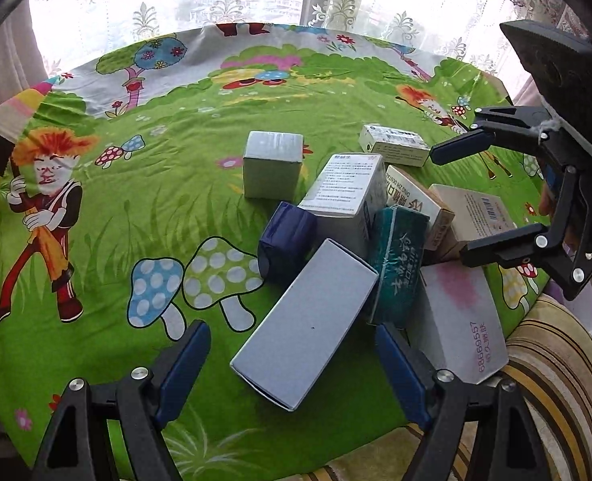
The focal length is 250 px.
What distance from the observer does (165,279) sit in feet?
0.500

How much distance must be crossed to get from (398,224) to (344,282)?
1.81 inches

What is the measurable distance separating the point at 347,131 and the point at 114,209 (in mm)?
256

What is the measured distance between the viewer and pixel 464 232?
0.143 m

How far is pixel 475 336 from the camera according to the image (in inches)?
4.82

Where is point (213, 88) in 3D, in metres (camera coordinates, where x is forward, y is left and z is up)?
(0.296, 0.117, 0.221)

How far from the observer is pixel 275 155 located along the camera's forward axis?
162 mm

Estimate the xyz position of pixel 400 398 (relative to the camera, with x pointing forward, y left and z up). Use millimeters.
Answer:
(76, -41, -61)

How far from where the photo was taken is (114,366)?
0.115 meters

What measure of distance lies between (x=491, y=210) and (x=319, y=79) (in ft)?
1.049

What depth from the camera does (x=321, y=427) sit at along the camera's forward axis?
4.64 inches

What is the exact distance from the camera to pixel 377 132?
227 mm

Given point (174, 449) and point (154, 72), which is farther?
point (154, 72)

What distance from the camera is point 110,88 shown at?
271mm

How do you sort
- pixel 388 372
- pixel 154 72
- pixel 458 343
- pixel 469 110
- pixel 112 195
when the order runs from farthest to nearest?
pixel 469 110
pixel 154 72
pixel 112 195
pixel 458 343
pixel 388 372

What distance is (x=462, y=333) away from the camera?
4.84 inches

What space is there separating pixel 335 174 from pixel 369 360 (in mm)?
127

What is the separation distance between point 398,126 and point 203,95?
0.267m

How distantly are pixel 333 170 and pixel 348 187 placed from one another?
1.00 inches

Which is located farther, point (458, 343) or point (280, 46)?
point (280, 46)

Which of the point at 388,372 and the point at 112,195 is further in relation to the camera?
the point at 112,195

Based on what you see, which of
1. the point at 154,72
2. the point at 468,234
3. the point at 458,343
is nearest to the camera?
the point at 458,343

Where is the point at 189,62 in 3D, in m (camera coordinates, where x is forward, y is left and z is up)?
(0.335, 0.189, 0.326)
